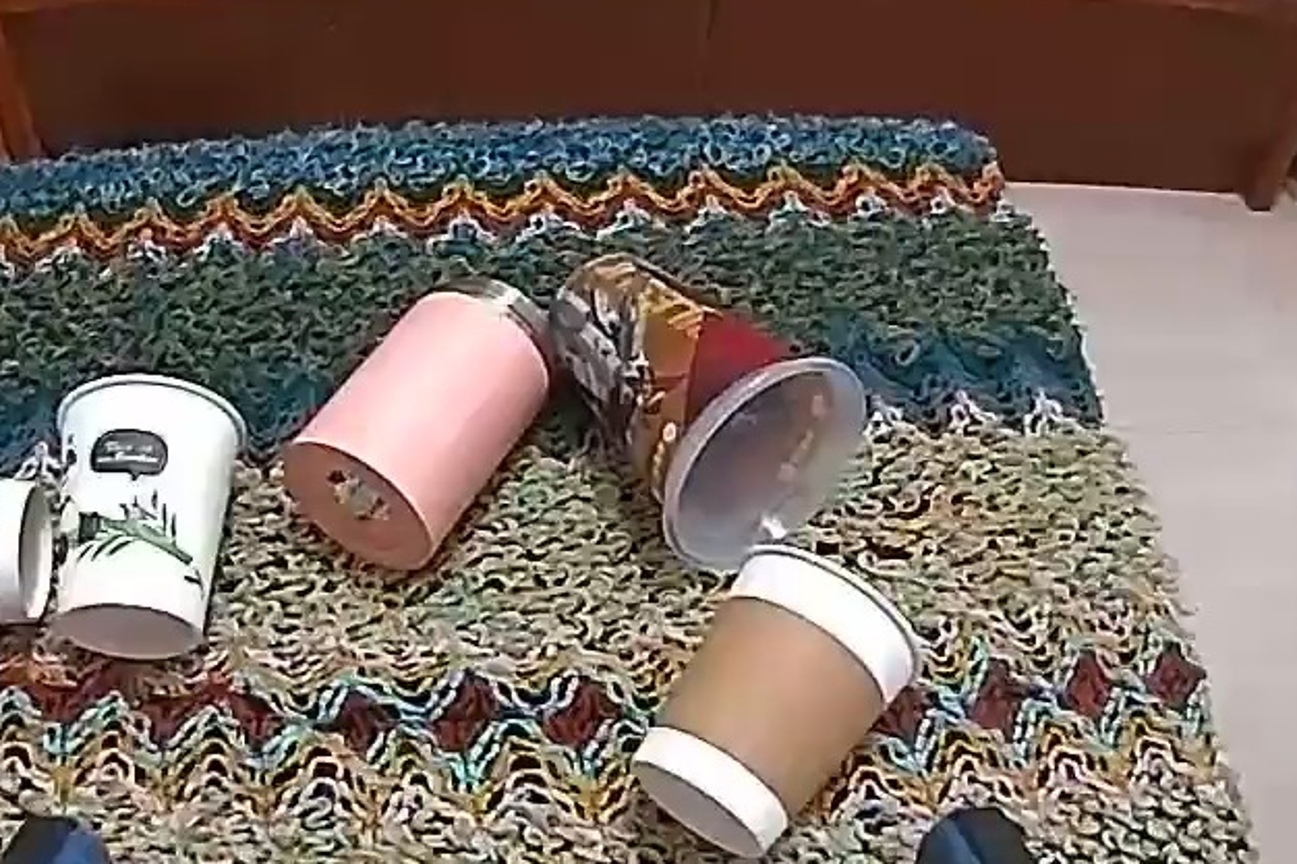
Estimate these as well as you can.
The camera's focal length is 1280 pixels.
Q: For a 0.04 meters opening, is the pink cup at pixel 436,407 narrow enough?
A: No
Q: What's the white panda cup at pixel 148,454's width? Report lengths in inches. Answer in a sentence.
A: The real-world width of the white panda cup at pixel 148,454 is close to 2.3 inches.
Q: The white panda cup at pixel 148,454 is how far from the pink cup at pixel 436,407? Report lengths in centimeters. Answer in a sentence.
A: As the crow flies, the pink cup at pixel 436,407 to the white panda cup at pixel 148,454 is 10.4 centimeters.
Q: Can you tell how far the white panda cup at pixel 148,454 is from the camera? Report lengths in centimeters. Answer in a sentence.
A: The camera sees the white panda cup at pixel 148,454 at a depth of 43.8 centimeters.
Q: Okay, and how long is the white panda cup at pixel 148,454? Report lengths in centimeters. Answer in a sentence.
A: The physical length of the white panda cup at pixel 148,454 comes to roughly 10.2 centimeters.
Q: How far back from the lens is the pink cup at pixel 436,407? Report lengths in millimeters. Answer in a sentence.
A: The pink cup at pixel 436,407 sits 457 millimeters from the camera.
